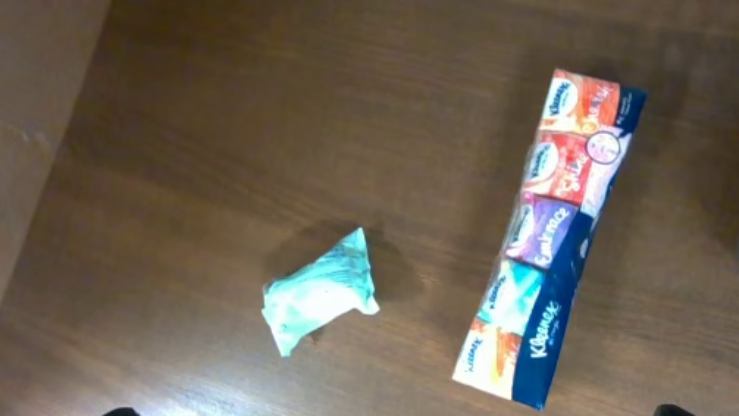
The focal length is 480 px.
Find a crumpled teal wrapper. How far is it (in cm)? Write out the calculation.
Position in the image: (321, 288)
Opposite edges: (266, 319), (370, 268)
Size in pixels = sqrt((370 - 266)**2 + (319 - 268)**2) = 116 px
Physical size ~ 10.8 cm
Depth = focal length * physical size / size in pixels = 480 * 10.8 / 116 = 44.7 cm
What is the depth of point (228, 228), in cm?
49.7
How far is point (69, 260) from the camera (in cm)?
53.7
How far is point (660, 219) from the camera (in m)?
0.41
